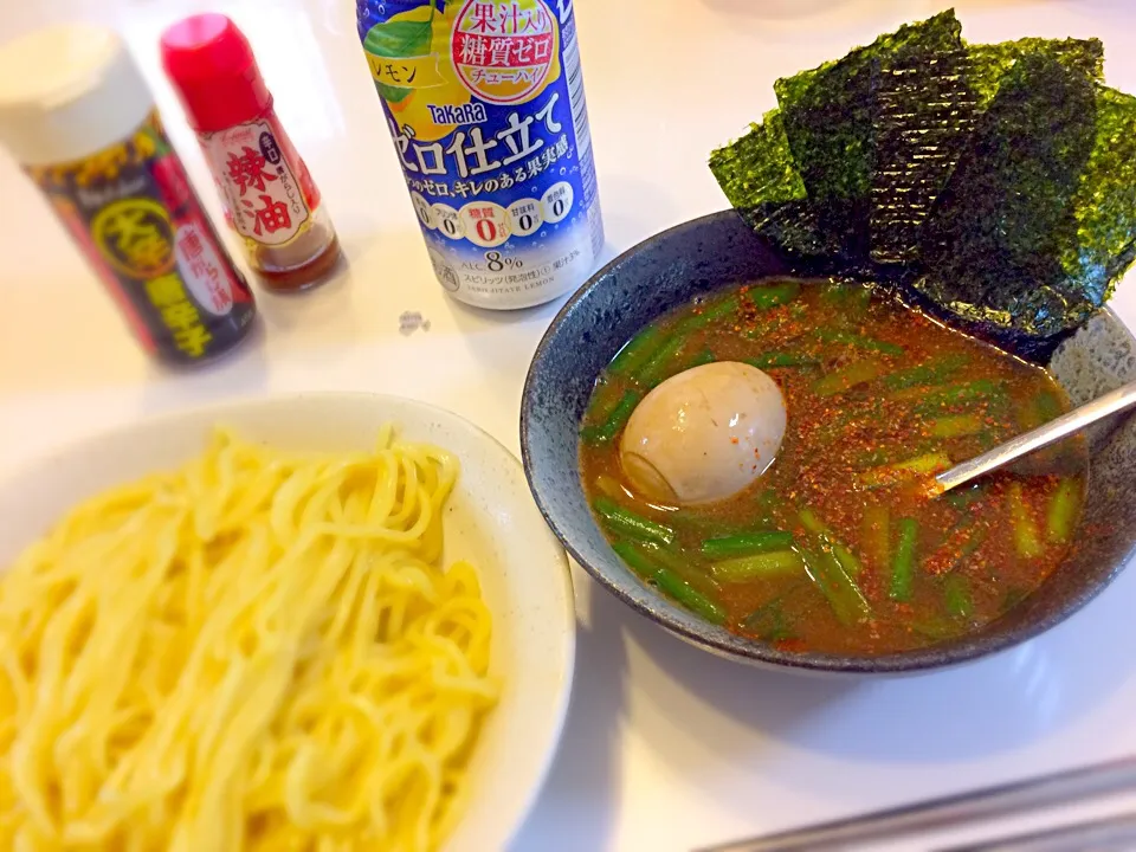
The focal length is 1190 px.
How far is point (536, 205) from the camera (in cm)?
41.1
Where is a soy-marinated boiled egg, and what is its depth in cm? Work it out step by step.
Location: (703, 433)
Edge pixels: (627, 476), (780, 392)
Apparent size = √((780 - 627)² + (476 - 392)²) = 175 px
Actual size ≈ 5.4 cm
Distance = focal length × actual size / apparent size = 1190 × 5.4 / 175 = 36.7 cm
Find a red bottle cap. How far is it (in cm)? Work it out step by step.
Location: (213, 72)
Edge pixels: (184, 20), (243, 122)
Apparent size = √((243 - 184)² + (122 - 20)²) = 118 px
Actual size ≈ 4.0 cm
Distance = focal length × actual size / apparent size = 1190 × 4.0 / 118 = 40.3 cm
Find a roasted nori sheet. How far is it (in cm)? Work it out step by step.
Location: (1014, 202)
Edge pixels: (986, 321), (1052, 58)
Apparent size = √((1052 - 986)² + (321 - 58)²) = 271 px
Actual size ≈ 8.8 cm
Distance = focal length × actual size / apparent size = 1190 × 8.8 / 271 = 38.6 cm
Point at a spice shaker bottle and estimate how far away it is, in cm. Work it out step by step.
Location: (249, 154)
Edge pixels: (187, 19), (310, 284)
Apparent size = √((310 - 187)² + (284 - 19)²) = 292 px
Actual size ≈ 10.7 cm
Distance = focal length × actual size / apparent size = 1190 × 10.7 / 292 = 43.6 cm
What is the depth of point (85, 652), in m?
0.343
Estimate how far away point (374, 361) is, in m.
0.452
